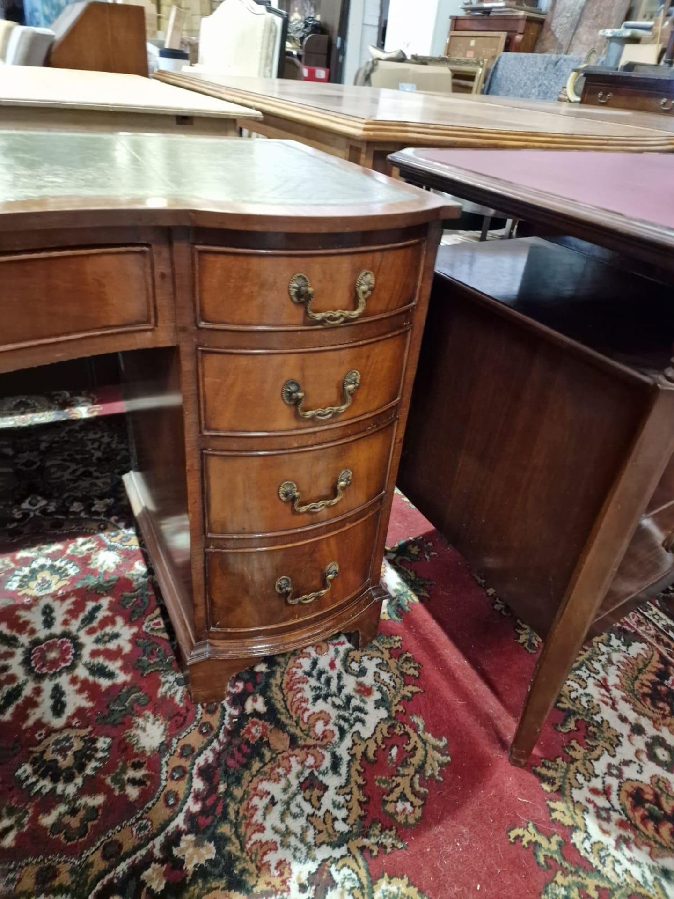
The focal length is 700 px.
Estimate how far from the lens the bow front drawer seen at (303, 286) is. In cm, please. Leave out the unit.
91.2

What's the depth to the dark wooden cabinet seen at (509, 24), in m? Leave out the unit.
4.331

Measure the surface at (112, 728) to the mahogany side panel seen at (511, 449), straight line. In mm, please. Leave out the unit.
783

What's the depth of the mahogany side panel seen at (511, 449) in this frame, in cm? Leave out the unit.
109.8

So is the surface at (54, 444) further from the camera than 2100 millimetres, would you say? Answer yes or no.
no

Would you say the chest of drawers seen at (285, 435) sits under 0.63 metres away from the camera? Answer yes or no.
no

